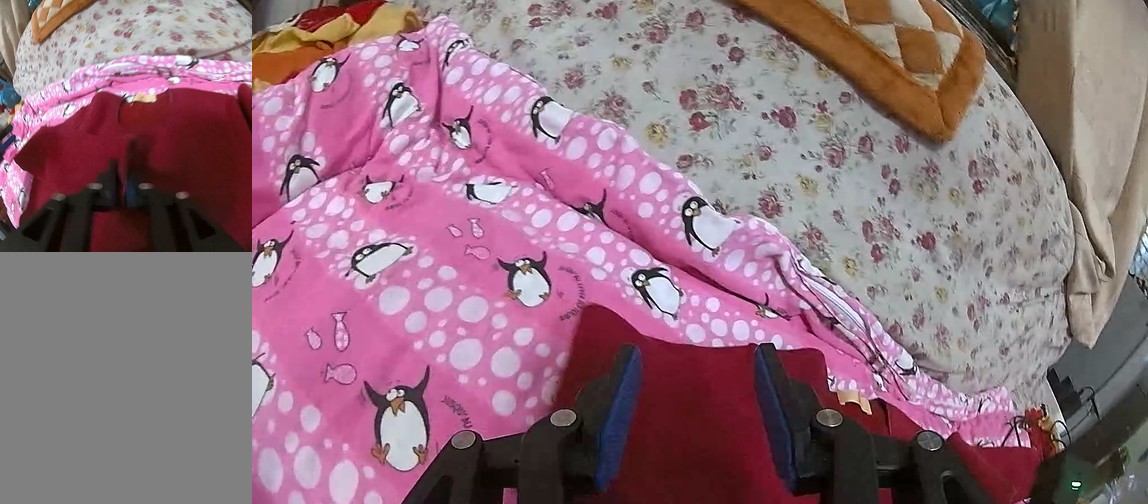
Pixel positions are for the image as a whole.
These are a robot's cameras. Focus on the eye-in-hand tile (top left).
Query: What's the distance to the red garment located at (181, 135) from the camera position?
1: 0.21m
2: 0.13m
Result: 2
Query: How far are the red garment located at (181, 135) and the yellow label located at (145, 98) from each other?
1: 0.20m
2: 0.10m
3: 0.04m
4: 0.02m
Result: 2
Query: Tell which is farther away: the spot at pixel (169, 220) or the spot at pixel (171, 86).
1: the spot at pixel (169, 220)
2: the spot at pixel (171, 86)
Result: 2
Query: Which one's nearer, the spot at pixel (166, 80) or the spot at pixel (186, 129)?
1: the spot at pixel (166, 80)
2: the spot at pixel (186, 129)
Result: 2
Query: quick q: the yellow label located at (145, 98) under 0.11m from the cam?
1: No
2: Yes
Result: 1
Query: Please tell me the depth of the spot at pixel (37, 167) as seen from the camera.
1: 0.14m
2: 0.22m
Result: 1
